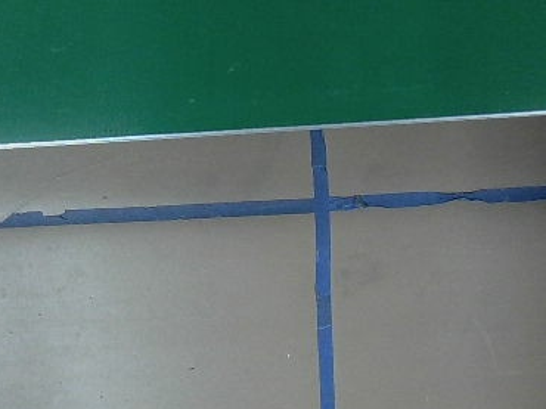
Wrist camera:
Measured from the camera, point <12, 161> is 454 mm away.
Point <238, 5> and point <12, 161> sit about 189 mm from each other.
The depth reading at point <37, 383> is 463 mm.
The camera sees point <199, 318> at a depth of 464 mm.
